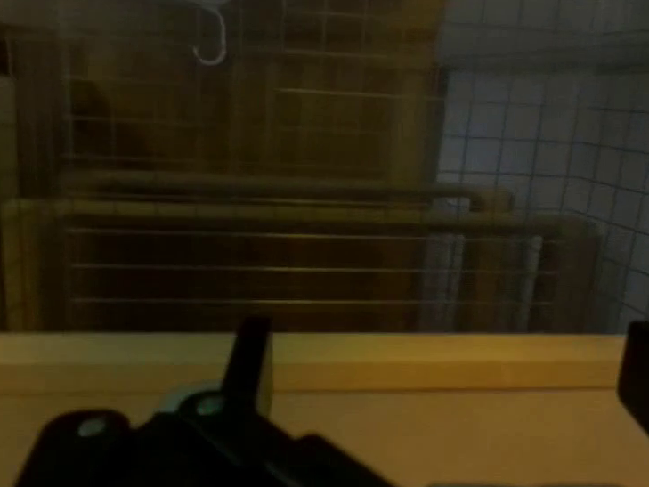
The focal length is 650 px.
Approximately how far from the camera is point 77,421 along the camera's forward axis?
10.5 centimetres

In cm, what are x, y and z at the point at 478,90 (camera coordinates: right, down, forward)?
(14.4, -14.3, 62.2)

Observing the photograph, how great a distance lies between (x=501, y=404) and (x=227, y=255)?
0.358 metres

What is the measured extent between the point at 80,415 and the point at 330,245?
537 millimetres

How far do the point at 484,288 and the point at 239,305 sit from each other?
0.252 metres

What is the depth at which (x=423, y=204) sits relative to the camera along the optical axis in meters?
0.667

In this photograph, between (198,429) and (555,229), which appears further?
(555,229)

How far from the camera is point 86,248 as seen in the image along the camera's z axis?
1.971 ft

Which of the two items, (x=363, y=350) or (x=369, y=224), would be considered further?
(x=369, y=224)

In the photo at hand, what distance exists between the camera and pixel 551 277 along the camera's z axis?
0.663 metres

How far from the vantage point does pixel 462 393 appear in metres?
0.318

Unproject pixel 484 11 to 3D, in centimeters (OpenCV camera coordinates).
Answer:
(14.7, -21.3, 61.1)

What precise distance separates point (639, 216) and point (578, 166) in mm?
96

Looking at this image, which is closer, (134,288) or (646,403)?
(646,403)

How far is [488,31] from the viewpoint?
618 millimetres

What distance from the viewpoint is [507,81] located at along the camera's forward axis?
62.0cm

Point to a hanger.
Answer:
(210, 2)

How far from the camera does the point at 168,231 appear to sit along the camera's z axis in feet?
1.979
